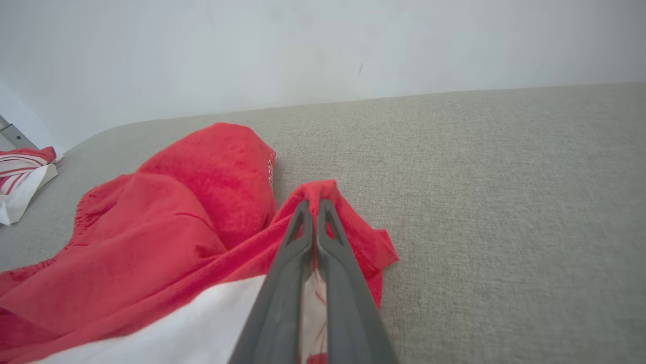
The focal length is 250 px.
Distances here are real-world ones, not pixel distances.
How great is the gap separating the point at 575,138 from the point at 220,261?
0.267m

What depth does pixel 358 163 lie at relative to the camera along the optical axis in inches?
8.45

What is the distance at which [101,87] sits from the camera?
0.637m

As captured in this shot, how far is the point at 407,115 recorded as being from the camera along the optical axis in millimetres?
266

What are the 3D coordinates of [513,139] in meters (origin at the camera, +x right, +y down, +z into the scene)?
(0.155, -0.051, 0.199)

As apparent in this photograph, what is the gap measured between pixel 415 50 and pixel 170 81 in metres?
0.542

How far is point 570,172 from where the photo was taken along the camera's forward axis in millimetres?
163

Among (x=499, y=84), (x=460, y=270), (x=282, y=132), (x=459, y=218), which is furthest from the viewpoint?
(x=499, y=84)

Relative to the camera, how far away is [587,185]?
0.153 meters

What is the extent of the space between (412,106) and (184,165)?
0.805 feet

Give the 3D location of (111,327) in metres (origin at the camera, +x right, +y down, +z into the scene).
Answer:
(-0.097, 0.057, 0.108)

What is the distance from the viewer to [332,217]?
3.77 inches

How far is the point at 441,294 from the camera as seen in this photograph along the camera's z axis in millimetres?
127

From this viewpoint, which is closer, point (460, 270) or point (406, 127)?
point (460, 270)

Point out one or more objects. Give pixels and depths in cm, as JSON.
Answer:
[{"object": "red shorts", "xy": [176, 218], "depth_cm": 12.5}]

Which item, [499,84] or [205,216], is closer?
[205,216]

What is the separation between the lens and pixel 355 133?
25.6 centimetres

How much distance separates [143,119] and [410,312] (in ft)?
2.715
